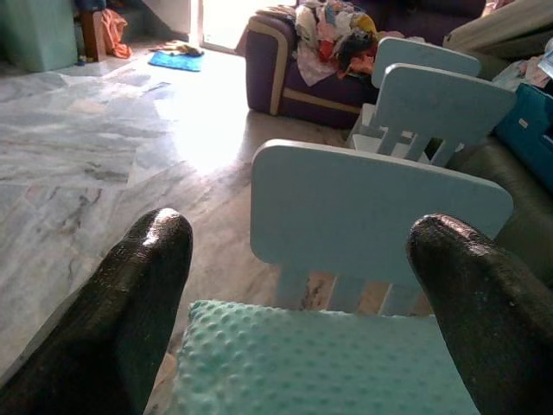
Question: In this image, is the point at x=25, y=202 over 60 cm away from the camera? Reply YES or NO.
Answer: YES

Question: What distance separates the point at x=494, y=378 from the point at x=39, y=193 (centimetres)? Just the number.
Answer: 146.7

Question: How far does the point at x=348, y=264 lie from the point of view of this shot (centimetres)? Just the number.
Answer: 53.8

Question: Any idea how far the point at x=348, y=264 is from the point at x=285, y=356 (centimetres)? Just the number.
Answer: 17.5

